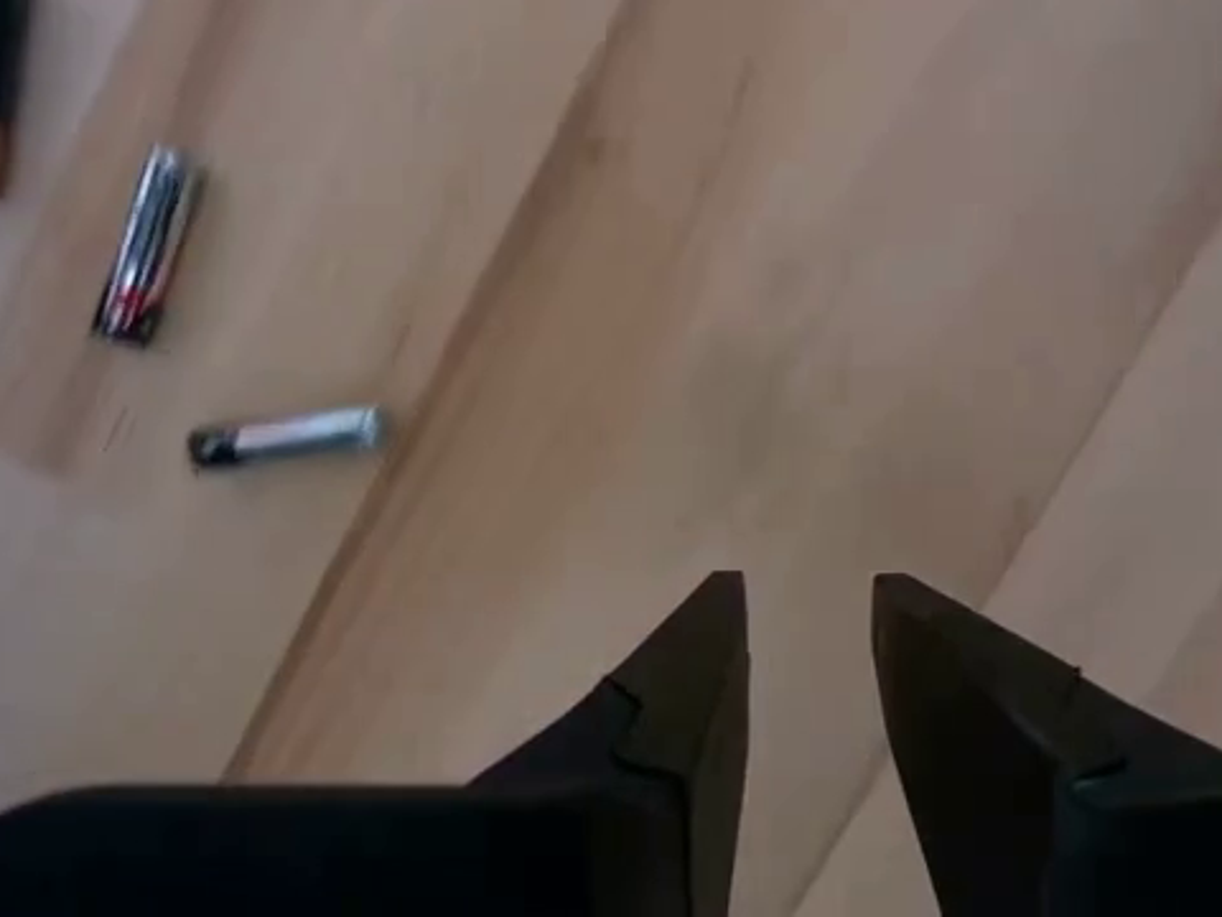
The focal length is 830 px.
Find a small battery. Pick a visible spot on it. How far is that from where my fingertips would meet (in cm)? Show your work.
Where the fingertips would meet: pixel (809, 610), depth: about 11.0 cm
Small battery: pixel (171, 177), depth: about 17.5 cm
Ahead = object depth - fingertip depth = 17.5 - 11.0 = 6.5 cm
Right of the fingertips: about -13.0 cm
Down from the fingertips: about -8.1 cm
Total distance = sqrt(ahead^2 + right^2 + down^2) = sqrt(6.5^2 + (-13.0)^2 + (-8.1)^2) = 16.6 cm
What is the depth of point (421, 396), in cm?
18.7
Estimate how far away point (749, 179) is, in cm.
18.2
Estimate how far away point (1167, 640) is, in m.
0.195
